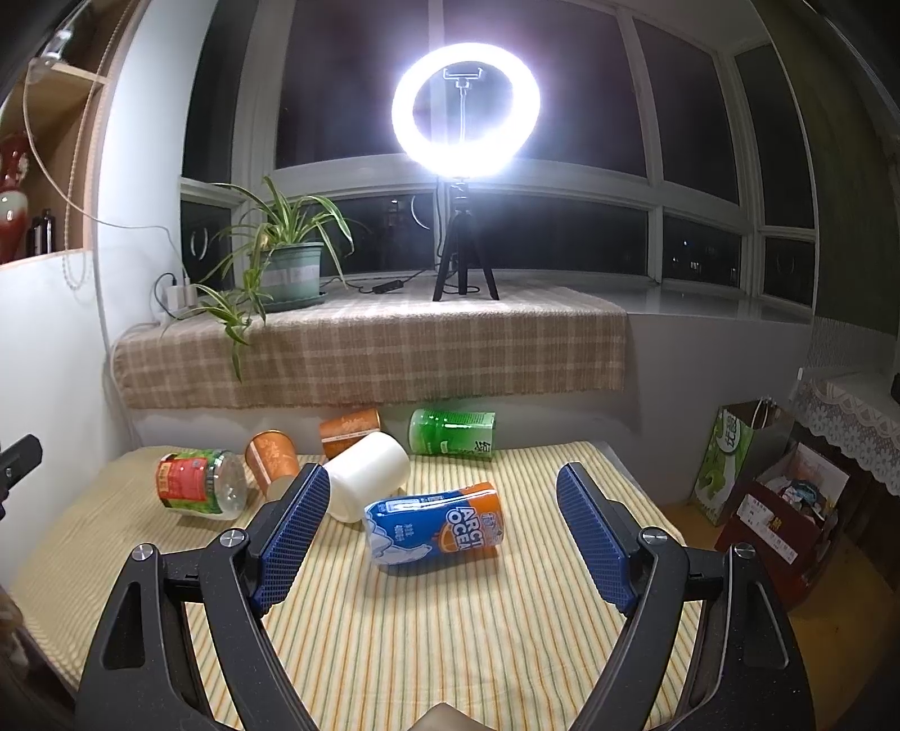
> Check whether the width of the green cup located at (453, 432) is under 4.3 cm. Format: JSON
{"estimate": false}
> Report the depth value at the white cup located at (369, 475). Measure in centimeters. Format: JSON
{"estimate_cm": 33.7}
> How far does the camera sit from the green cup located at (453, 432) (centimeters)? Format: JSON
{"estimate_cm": 44.2}
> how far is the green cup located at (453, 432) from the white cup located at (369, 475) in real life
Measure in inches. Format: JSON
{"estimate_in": 5.5}
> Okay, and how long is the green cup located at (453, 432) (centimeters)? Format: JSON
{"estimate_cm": 11.1}
